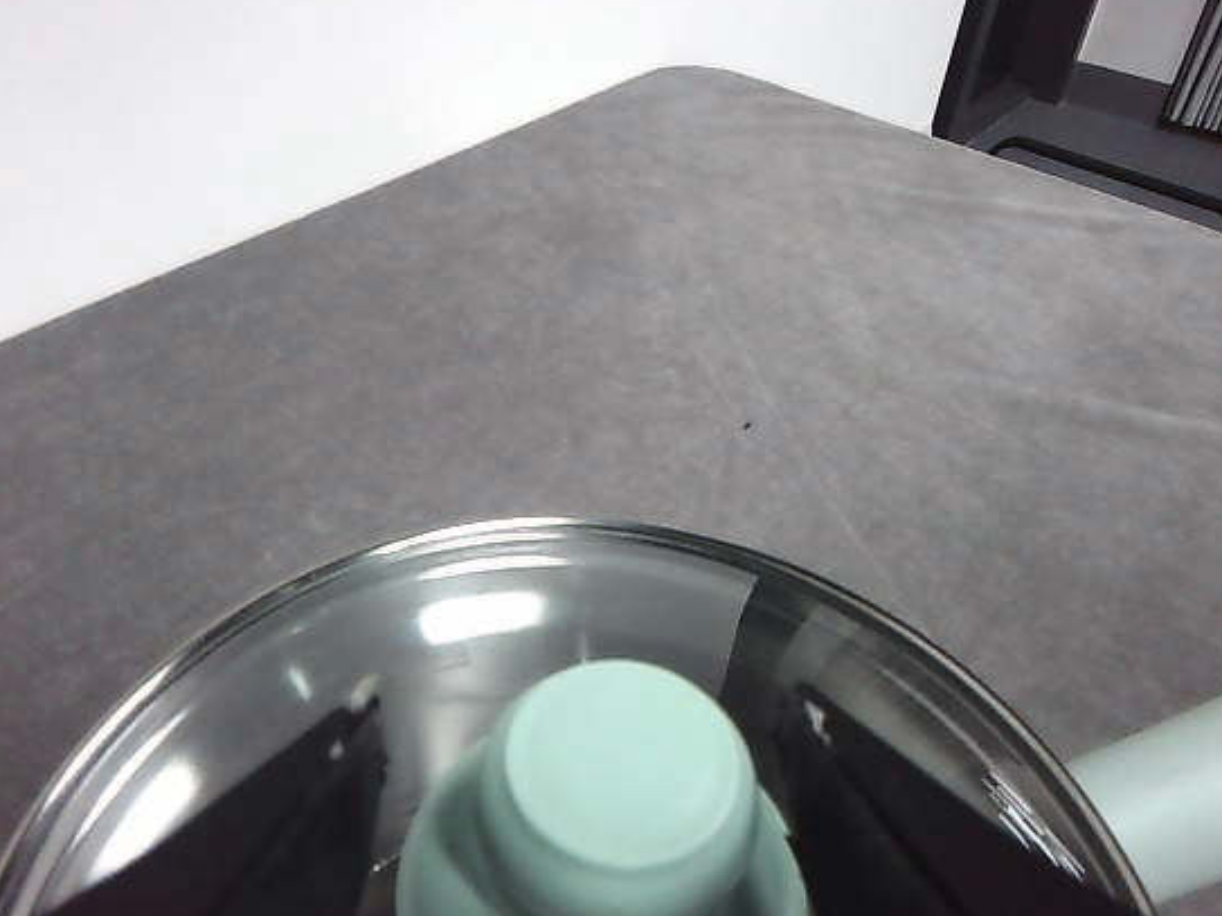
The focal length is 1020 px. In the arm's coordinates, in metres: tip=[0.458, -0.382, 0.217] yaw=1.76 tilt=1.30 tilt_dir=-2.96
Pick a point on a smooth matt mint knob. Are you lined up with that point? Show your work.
Smooth matt mint knob: at (611, 833)
Going straight down, the gripper lands at: (591, 721)
Error right in the image ≈ 0.002 m
Error up in the image ≈ -0.021 m
Image right, in the arm's axes = (cos(yaw), sin(yaw)) = (cos(1.76), sin(1.76)) = (-0.188, 0.982)
Image up, in the arm's axes = (-sin(yaw), cos(yaw)) = (-0.982, -0.188)
Move = error right * image right + error up * image up = 0.002 * (-0.188, 0.982) + (-0.021) * (-0.982, -0.188) = (0.020, 0.006) m
New position = tip + move = (0.458, -0.382) + (0.020, 0.006) = (0.478, -0.376) m
Length of the move = sqrt(0.020^2 + 0.006^2) = 0.021 m
Lined up (within 0.02 m)? 0.021 >= 0.02, so no
